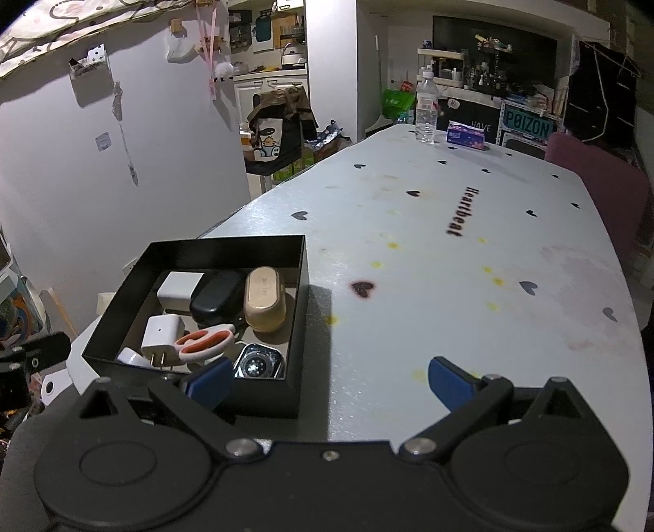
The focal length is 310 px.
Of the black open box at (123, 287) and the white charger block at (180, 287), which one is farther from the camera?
The white charger block is further away.
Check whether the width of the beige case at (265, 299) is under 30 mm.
nope
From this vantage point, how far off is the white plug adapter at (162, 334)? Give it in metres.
0.269 m from the camera.
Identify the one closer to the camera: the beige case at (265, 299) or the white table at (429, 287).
The beige case is nearer.
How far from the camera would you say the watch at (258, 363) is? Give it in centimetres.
Approximately 24.1 cm.
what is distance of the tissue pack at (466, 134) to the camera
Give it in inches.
Approximately 30.8 in.
